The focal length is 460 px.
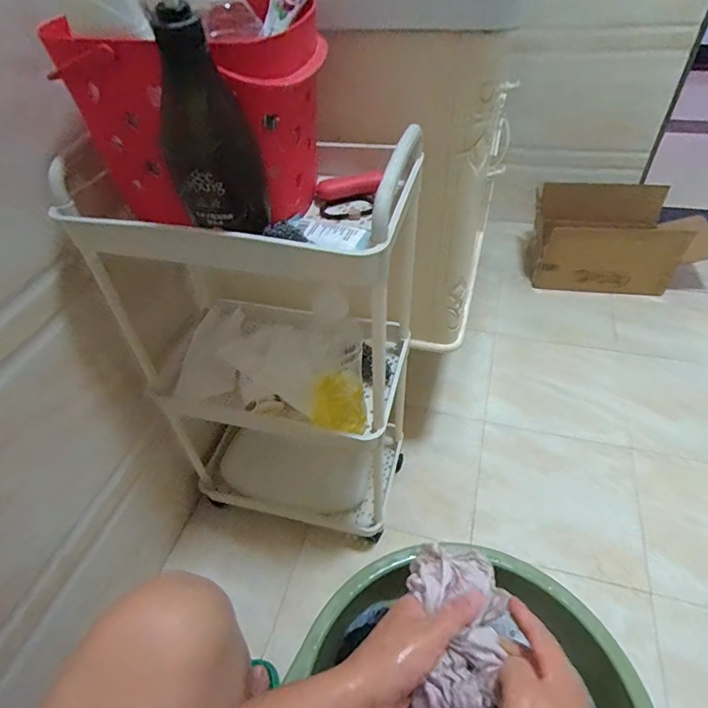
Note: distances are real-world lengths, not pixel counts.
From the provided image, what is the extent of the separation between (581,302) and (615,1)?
70.2cm

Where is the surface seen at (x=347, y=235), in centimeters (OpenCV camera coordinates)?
(-0.7, -12.2, 49.1)

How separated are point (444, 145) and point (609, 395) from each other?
760mm

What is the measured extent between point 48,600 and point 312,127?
66.8 centimetres

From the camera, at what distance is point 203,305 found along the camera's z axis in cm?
71.0

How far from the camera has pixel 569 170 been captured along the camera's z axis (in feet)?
4.477

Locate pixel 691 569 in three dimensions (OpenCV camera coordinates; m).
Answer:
(0.581, 0.372, 0.784)

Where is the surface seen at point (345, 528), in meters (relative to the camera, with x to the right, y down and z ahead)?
(-0.015, 0.318, 0.824)

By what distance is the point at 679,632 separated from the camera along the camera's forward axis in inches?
28.12

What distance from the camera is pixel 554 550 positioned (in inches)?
31.84

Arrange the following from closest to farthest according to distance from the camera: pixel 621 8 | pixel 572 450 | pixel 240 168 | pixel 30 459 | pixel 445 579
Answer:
pixel 445 579, pixel 240 168, pixel 30 459, pixel 572 450, pixel 621 8

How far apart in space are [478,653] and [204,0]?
0.561 meters

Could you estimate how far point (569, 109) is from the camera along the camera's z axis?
1282 mm

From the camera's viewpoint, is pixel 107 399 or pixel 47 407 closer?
pixel 47 407

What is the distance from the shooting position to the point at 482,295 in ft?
4.096

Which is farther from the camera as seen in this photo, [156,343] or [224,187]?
[156,343]

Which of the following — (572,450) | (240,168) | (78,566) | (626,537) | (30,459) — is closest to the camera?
(240,168)

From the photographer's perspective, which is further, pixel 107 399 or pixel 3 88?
pixel 107 399

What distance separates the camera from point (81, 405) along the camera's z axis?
600 millimetres

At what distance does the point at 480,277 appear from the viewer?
50.95 inches

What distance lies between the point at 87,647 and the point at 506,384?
0.935 metres

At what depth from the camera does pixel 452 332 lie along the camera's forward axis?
749 mm

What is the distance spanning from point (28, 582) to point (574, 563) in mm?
825
